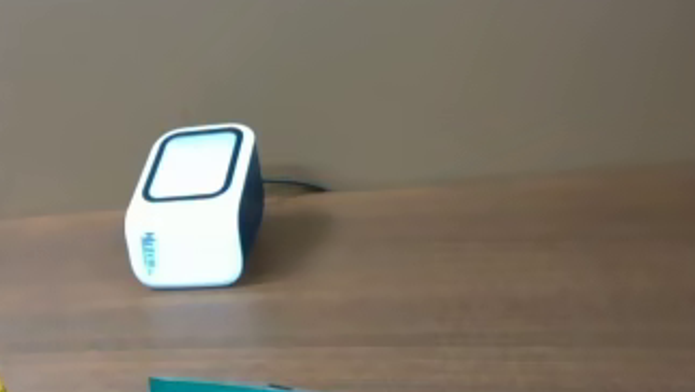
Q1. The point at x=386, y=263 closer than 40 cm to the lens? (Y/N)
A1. N

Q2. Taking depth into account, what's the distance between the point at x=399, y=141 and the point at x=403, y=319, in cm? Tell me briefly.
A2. Best guess: 21.2 cm.

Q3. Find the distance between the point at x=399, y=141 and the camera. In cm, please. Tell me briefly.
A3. Looks like 61.7 cm.

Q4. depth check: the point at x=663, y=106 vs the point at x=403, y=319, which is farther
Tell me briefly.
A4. The more distant is the point at x=663, y=106.

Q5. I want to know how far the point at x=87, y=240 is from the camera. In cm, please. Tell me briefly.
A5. 62.0 cm, roughly.

